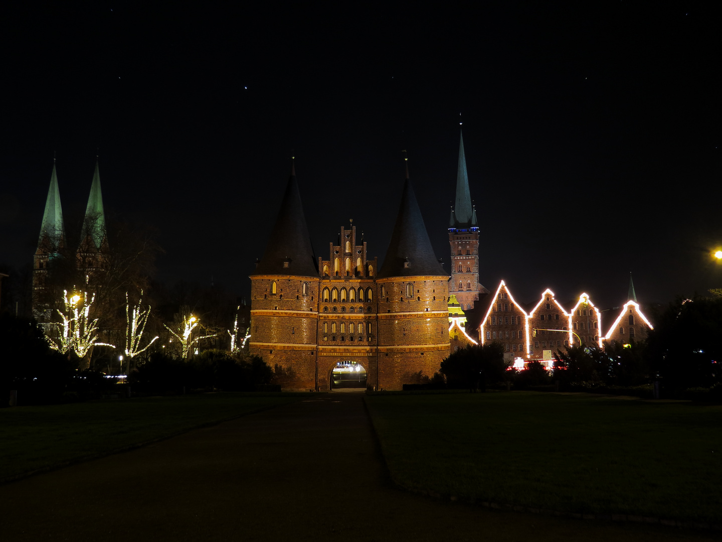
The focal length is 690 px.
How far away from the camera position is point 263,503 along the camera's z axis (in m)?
8.33

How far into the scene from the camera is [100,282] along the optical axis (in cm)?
4378

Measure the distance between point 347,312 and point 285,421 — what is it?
5065cm

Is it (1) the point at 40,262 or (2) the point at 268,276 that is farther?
(2) the point at 268,276

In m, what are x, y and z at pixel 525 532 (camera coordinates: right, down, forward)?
(1.65, 2.63, 6.97)

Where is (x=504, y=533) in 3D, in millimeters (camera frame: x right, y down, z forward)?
(1437, 2625, 6930)

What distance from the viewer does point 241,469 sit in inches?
423

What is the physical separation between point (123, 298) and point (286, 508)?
131 ft

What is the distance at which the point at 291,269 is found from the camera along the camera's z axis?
6775 cm

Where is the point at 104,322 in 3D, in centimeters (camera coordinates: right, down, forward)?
(-1691, 341, 4559)

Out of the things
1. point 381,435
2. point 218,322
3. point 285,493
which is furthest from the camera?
point 218,322

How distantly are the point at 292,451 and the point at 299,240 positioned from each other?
5689cm

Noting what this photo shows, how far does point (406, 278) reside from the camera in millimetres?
68500

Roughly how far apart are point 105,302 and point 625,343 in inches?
2256

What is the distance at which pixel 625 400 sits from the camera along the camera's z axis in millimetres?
27953

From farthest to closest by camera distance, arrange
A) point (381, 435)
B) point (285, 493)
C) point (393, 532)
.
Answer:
point (381, 435), point (285, 493), point (393, 532)

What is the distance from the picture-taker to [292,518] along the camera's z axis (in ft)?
24.9

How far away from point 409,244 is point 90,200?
30857 mm

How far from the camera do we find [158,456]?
40.2ft

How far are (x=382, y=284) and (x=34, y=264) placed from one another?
3225 cm

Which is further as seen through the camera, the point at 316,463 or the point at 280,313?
the point at 280,313

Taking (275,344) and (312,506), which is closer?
(312,506)

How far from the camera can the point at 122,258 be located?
148 feet
